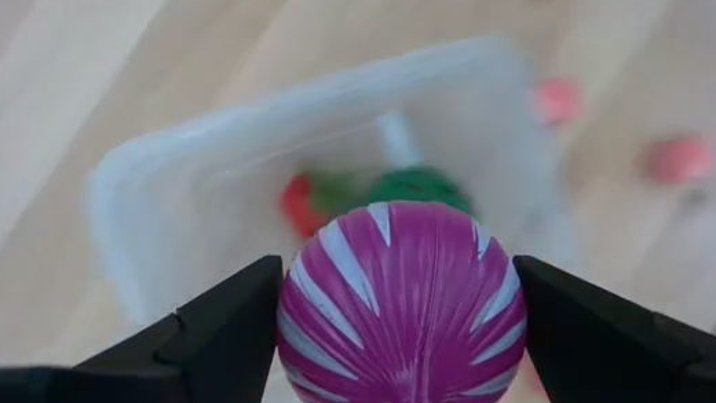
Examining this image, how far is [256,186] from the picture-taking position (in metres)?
0.247

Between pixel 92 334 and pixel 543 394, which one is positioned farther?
pixel 543 394

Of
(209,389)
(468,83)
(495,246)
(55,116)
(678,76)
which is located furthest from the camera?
(678,76)

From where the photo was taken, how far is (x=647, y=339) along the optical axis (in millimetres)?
65

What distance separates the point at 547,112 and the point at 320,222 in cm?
15.1

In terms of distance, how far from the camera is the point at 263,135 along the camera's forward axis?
245mm

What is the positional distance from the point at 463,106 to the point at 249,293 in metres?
0.211

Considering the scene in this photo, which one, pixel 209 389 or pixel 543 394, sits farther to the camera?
pixel 543 394

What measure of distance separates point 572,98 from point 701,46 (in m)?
0.102

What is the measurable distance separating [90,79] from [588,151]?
0.952 feet

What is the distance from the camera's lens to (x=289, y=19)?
0.240 meters

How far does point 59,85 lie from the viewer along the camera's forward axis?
0.736 feet

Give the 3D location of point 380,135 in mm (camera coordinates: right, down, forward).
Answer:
(13, -38, 256)

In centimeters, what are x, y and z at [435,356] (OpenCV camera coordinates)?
(1.5, 2.9, 8.3)

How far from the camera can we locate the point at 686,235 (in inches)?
11.87

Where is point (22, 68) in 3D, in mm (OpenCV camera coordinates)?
(-167, -66, 220)

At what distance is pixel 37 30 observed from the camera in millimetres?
220

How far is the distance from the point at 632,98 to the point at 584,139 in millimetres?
43

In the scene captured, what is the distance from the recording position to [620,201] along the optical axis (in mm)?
289

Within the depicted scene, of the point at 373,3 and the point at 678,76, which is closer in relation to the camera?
the point at 373,3

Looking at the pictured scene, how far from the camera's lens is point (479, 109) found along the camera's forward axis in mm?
265

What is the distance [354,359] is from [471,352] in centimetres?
2.2

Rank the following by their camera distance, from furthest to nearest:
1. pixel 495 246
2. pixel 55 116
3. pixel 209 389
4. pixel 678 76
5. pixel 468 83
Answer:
pixel 678 76 > pixel 468 83 > pixel 55 116 > pixel 495 246 > pixel 209 389
